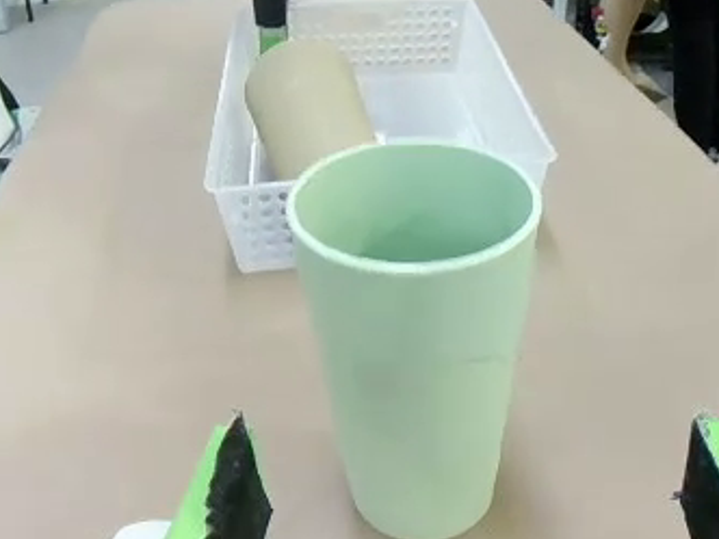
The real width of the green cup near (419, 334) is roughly 7.3 cm.
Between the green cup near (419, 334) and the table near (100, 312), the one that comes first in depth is the green cup.
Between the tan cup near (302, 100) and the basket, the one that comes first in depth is the tan cup.
